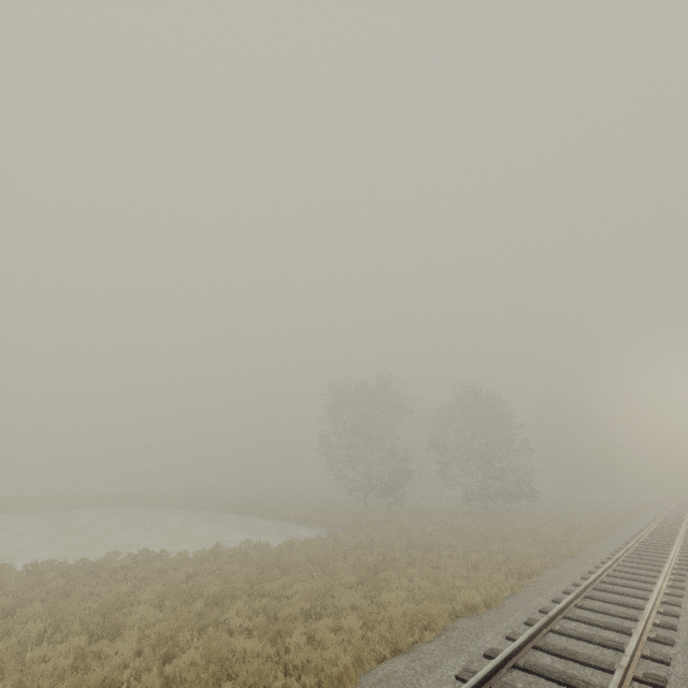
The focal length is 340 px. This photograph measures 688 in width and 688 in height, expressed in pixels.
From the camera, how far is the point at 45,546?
19469mm

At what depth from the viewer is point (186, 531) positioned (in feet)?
79.5

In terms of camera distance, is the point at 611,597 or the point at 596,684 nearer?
the point at 596,684

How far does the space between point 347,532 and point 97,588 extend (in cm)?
1346

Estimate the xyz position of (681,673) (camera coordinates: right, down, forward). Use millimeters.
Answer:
(5928, 5796, 6051)

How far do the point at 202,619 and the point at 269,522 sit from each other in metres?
20.6

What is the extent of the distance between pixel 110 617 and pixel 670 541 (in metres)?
25.6

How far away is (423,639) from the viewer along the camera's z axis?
7.75 m

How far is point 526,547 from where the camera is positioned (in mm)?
16844

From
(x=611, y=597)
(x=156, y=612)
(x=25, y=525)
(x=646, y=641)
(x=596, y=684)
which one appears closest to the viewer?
(x=596, y=684)

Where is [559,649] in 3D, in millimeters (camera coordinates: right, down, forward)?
(4171, 5918, 6656)

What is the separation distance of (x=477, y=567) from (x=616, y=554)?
645 centimetres

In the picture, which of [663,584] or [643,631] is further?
[663,584]

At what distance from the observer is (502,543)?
1859 centimetres

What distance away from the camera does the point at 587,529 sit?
2258 centimetres

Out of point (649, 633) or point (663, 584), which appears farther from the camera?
point (663, 584)

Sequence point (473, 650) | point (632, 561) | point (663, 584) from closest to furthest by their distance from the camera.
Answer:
point (473, 650)
point (663, 584)
point (632, 561)

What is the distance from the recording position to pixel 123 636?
25.2 ft
